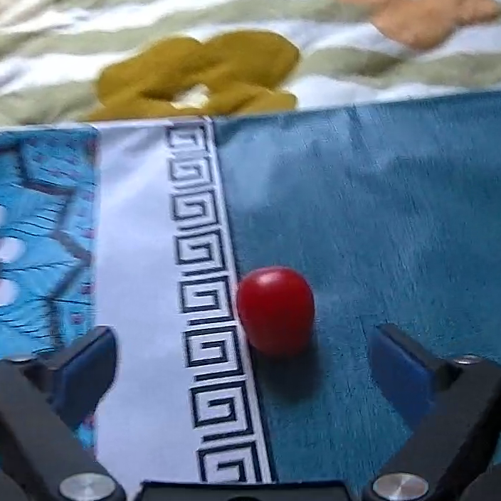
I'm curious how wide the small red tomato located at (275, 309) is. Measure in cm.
3.0cm.
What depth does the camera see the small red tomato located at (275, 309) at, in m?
0.196m.
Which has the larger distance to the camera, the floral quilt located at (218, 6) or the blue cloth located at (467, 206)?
The floral quilt.
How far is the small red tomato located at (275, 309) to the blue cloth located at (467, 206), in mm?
121mm.
